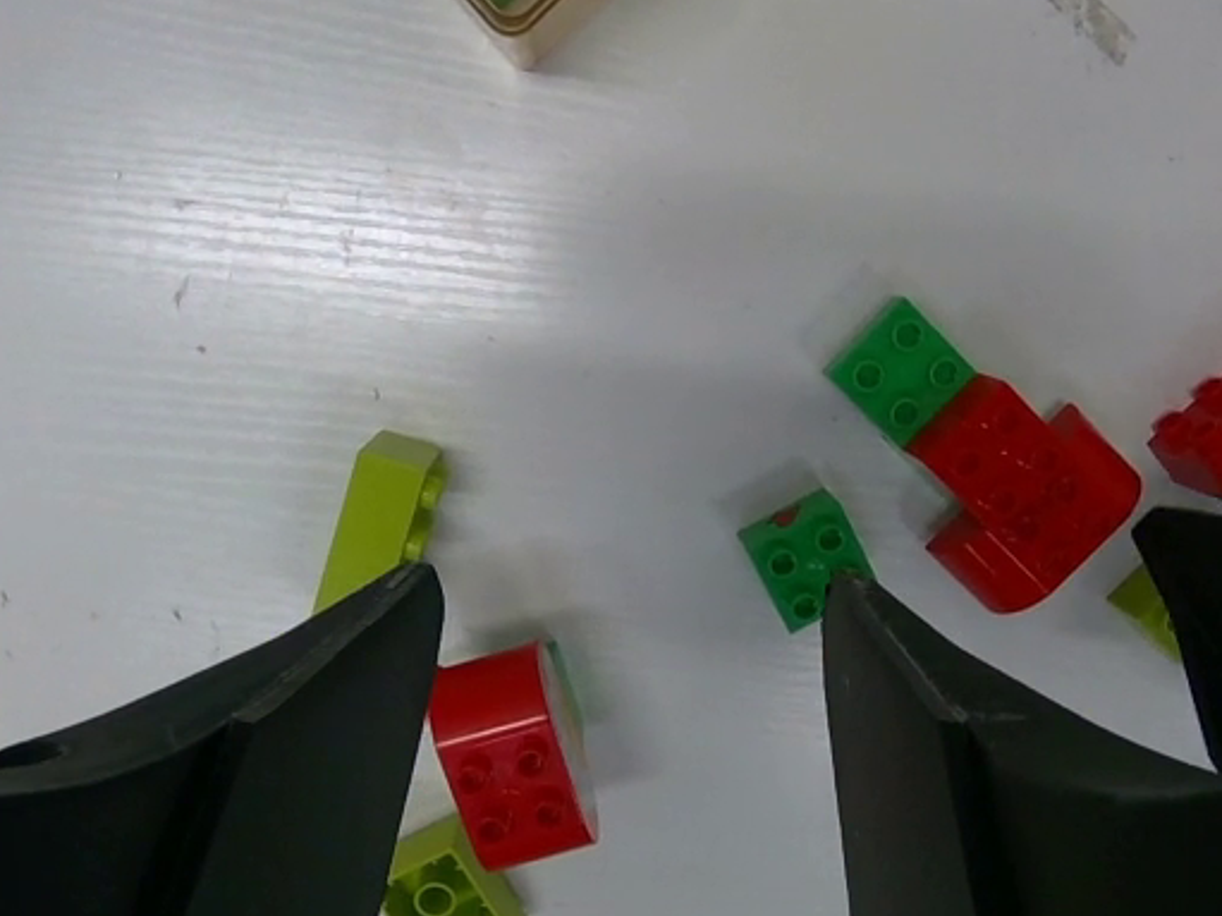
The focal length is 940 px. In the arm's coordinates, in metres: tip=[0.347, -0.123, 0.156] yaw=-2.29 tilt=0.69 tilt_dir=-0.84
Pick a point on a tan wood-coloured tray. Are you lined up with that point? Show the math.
Tan wood-coloured tray: pixel (524, 13)
Where the gripper would land, going straight down: (587, 450)
Offset right in the image ≈ -0.016 m
Offset up in the image ≈ 0.106 m
Image right, in the arm's axes = (cos(yaw), sin(yaw)) = (cos(-2.29), sin(-2.29)) = (-0.659, -0.752)
Image up, in the arm's axes = (-sin(yaw), cos(yaw)) = (0.752, -0.659)
Move = offset right × image right + offset up × image up = -0.016 × (-0.659, -0.752) + 0.106 × (0.752, -0.659) = (0.090, -0.058) m
Goal = tip + move = (0.347, -0.123) + (0.090, -0.058) = (0.437, -0.181) m
Distance to move = √(0.090² + (-0.058)²) = 0.107 m
Lined up (within 0.02 m)? 0.107 ≥ 0.02, so no
